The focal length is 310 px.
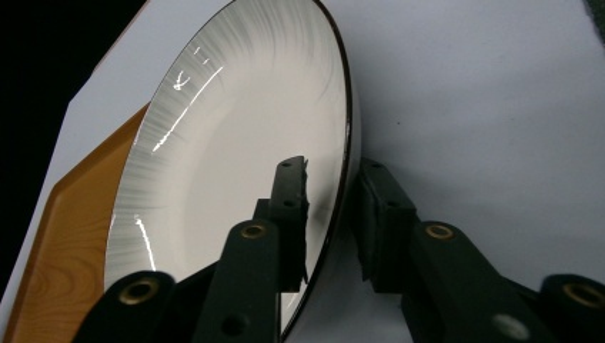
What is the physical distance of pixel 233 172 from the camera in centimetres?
17.1

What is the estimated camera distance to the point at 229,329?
0.047 m

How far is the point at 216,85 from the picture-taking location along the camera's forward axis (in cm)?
18.8

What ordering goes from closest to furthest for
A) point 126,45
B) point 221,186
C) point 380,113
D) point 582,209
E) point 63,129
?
1. point 582,209
2. point 380,113
3. point 221,186
4. point 126,45
5. point 63,129

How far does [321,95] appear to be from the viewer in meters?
0.121

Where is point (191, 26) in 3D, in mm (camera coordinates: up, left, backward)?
(137, 104, -292)

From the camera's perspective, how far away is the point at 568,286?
0.054m

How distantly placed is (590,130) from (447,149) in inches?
1.33

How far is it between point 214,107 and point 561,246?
174mm

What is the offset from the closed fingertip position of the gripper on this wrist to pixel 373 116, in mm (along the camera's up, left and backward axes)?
(27, -18, -6)

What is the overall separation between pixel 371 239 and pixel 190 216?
138mm

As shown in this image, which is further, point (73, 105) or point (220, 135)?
point (73, 105)

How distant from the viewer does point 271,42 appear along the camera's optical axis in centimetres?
15.2

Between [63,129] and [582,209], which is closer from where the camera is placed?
[582,209]

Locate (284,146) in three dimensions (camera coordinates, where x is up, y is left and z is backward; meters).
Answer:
(0.011, 0.008, -0.142)

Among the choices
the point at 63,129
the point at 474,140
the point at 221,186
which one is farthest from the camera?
the point at 63,129

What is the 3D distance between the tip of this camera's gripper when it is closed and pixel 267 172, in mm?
44

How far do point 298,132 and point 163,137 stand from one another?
112 mm

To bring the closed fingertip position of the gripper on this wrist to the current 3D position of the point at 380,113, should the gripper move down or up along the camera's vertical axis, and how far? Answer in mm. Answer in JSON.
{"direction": "up", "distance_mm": 29}

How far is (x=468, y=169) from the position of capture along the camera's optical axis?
3.67 inches

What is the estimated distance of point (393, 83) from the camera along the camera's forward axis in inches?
4.71

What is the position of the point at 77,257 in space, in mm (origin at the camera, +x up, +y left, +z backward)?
(-89, 230, -316)

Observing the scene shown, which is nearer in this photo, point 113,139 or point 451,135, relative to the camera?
point 451,135

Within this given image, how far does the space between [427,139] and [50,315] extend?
16.02 inches

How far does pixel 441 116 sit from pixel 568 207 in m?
0.043

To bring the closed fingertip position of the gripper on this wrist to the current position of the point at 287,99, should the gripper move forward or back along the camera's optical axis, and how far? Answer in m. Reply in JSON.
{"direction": "forward", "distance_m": 0.035}

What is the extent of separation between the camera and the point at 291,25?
0.132 m
